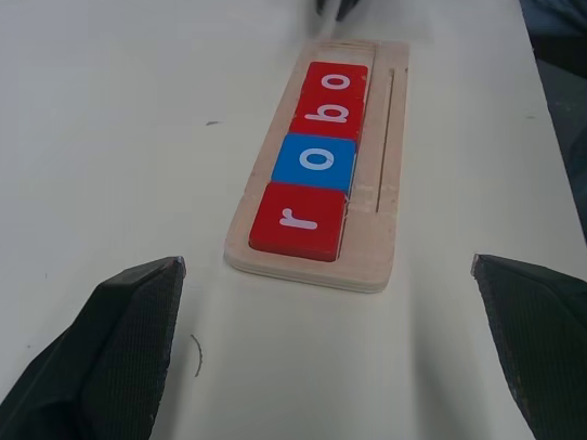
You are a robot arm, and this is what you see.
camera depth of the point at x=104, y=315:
7.0 cm
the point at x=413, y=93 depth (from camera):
22.6 cm
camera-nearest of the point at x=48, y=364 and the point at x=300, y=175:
the point at x=48, y=364
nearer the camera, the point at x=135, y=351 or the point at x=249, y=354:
the point at x=135, y=351
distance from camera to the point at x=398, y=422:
11.8 cm
